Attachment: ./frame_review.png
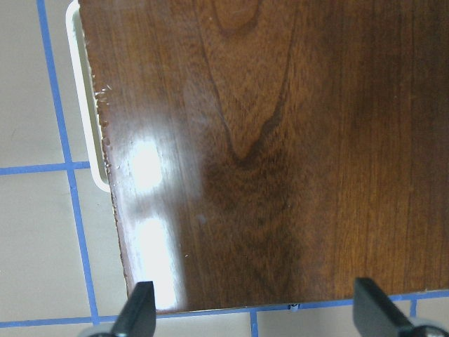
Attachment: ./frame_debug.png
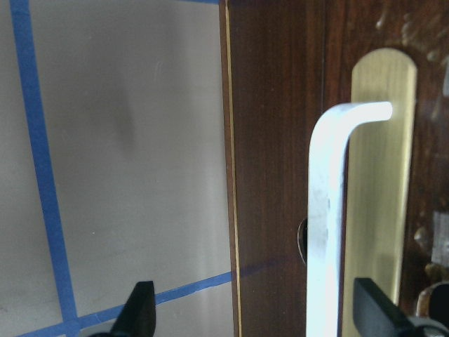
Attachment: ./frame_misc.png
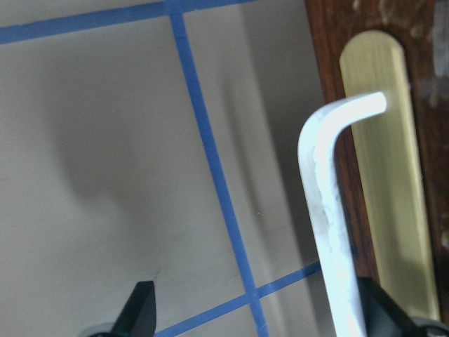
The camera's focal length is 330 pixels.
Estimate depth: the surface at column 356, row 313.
Approx. 5.2 inches.

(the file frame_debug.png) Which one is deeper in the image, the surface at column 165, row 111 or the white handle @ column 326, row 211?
The surface at column 165, row 111.

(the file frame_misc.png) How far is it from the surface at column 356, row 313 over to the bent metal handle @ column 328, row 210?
Approx. 1.7 inches.

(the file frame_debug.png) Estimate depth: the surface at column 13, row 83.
Approx. 7.9 inches.

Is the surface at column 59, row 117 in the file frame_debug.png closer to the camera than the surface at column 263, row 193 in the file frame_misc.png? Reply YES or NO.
YES.

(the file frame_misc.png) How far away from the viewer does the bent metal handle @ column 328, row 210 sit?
Approx. 5.1 inches.

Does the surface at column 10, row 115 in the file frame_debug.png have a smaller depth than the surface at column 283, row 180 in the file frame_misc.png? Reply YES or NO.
YES.

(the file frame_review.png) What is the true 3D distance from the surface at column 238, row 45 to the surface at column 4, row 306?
Approx. 20.8 inches.

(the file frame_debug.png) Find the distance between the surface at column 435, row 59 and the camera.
Approx. 4.4 inches.

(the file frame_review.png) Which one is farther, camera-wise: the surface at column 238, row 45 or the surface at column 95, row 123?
The surface at column 95, row 123.

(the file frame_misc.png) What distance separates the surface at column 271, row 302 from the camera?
Approx. 11.4 inches.

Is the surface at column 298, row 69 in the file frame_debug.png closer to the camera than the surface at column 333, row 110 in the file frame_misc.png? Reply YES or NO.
NO.

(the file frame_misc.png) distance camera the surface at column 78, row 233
Approx. 9.1 inches.

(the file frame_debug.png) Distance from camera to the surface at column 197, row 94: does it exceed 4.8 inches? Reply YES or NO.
YES.

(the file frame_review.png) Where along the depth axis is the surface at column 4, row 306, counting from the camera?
Approx. 19.3 inches.

